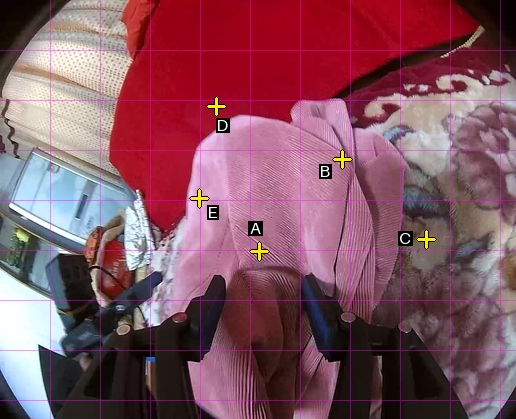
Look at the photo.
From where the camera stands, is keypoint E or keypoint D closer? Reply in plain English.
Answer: In this photo, of keypoint E and keypoint D, the one closer to the camera is keypoint E.
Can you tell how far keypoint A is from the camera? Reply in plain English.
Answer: The camera's distance to keypoint A comes out to 12.8 centimeters.
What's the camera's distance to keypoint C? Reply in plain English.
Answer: The camera sees keypoint C at a depth of 9.7 centimeters.
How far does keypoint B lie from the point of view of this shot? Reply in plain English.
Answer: The scene depth at keypoint B is 11.8 centimeters.
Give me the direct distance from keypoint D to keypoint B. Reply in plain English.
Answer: Measured point to point, keypoint D and keypoint B are 35.0 centimeters apart.
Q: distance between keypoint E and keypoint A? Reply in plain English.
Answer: The direct distance between keypoint E and keypoint A works out to 10.0 centimeters.
